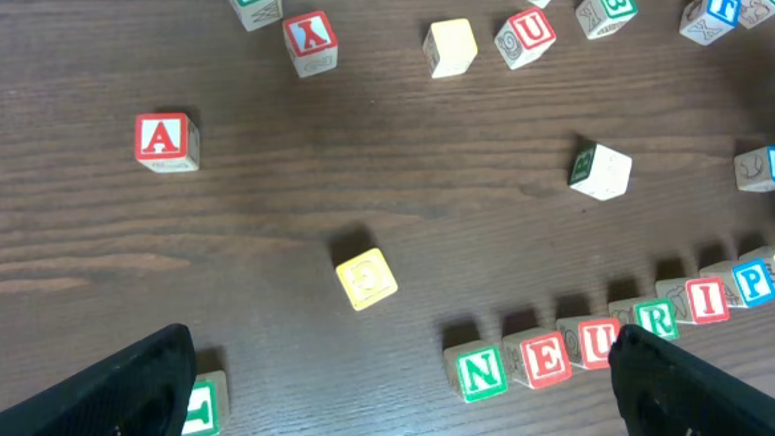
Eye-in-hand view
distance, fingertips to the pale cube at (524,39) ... 29 centimeters
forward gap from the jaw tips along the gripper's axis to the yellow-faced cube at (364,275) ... 15 centimeters
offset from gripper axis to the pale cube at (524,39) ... 9 centimeters right; 4 centimeters up
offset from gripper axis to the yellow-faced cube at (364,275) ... 2 centimeters left; 9 centimeters down
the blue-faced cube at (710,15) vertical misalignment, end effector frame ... 5 centimeters up
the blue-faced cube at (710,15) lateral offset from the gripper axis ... 26 centimeters right
